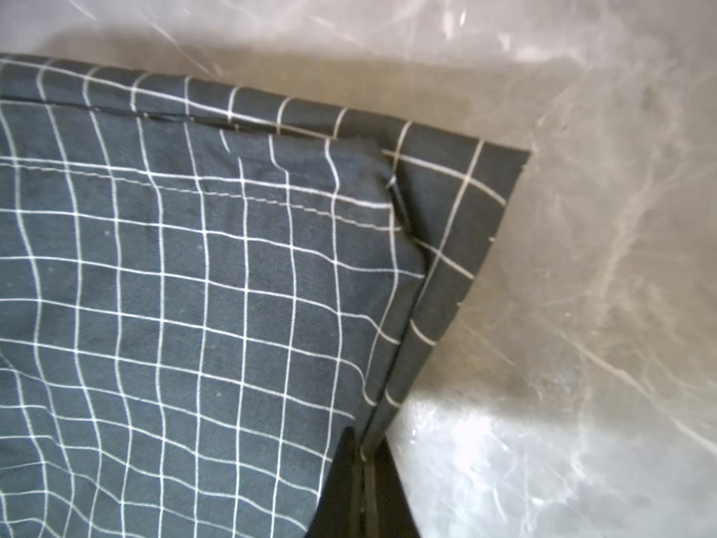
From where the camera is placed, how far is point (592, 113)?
0.10 m

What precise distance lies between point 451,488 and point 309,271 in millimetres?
106

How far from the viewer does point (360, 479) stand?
74 mm

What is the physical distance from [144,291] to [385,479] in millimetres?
108

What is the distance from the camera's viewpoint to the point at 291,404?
111 millimetres

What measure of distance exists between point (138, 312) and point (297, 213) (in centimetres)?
8.0

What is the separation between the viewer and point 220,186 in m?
0.10

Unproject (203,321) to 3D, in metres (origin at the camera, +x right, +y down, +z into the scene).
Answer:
(-0.059, 0.019, 0.113)

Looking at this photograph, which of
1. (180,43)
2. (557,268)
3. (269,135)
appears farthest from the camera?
(180,43)

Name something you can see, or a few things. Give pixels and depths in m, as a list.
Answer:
- cloth (150, 302): 0.117 m

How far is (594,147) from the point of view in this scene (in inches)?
3.89

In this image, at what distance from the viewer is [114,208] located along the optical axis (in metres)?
0.11

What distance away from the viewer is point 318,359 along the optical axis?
0.345 ft

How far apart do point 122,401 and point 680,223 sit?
214 millimetres

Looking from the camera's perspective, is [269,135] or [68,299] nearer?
[269,135]

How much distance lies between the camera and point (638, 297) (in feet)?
0.33

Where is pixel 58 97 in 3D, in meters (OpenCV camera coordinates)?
(-0.102, -0.054, 0.101)
